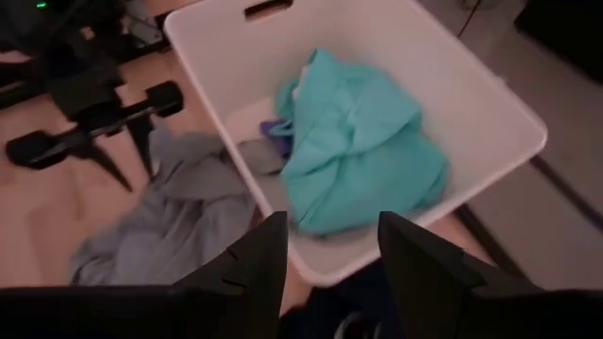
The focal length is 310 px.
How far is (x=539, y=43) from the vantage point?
181.3cm

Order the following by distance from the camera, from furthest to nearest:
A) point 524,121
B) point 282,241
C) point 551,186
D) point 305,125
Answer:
point 551,186 → point 305,125 → point 524,121 → point 282,241

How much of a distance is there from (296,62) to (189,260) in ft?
1.268

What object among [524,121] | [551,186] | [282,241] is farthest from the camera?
[551,186]

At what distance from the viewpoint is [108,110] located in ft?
1.158

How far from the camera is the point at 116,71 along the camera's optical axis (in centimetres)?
32.4

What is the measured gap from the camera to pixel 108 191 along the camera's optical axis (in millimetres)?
513

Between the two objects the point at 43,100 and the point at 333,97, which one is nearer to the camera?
the point at 333,97

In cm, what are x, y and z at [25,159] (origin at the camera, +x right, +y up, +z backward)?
(-28.6, 1.0, -31.6)

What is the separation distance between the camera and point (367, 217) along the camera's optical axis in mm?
417

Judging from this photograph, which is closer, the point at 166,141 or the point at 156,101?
the point at 156,101

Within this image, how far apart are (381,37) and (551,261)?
4.501 feet

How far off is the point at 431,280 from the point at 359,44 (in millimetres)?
527

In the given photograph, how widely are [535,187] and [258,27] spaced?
1532mm

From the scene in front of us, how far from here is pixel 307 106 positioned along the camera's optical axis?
0.452 m

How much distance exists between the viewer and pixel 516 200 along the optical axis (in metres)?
1.396

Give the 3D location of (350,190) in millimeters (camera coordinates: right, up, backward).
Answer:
(67, -29, -419)

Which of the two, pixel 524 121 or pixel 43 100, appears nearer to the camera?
pixel 524 121

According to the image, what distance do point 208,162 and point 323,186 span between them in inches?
7.65

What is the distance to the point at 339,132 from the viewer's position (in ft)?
1.417

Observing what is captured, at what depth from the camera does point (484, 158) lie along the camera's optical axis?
404 mm

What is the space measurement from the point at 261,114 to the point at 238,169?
136 mm

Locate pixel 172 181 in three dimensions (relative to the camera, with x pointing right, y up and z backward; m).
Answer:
(-0.195, -0.018, -0.466)
